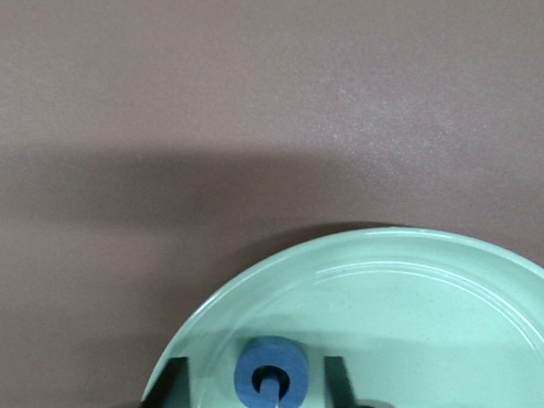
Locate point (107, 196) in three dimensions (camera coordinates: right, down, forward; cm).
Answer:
(-6.7, -0.3, 17.7)

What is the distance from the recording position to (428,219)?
17.0cm

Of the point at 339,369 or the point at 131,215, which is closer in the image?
the point at 339,369

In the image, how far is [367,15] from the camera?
0.536ft

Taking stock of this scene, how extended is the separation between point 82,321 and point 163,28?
0.126 meters

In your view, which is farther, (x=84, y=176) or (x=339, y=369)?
(x=84, y=176)

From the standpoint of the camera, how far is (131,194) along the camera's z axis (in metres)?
0.176

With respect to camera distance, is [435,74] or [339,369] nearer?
[339,369]

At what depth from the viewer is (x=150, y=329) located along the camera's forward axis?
0.596ft

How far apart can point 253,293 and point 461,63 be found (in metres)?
0.119

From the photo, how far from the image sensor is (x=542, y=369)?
0.554 feet

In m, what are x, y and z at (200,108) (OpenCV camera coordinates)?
(-0.028, -0.037, 0.171)

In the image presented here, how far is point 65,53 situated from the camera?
0.561ft

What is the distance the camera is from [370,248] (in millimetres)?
161

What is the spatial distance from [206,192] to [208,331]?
5.5 centimetres

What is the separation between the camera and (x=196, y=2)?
166 millimetres

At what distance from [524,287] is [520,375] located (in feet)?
0.138

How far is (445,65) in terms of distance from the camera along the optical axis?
16.4cm

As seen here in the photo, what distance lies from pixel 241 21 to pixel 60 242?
11.6 cm

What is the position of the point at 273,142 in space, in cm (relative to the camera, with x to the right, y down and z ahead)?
(0.1, -2.4, 17.1)
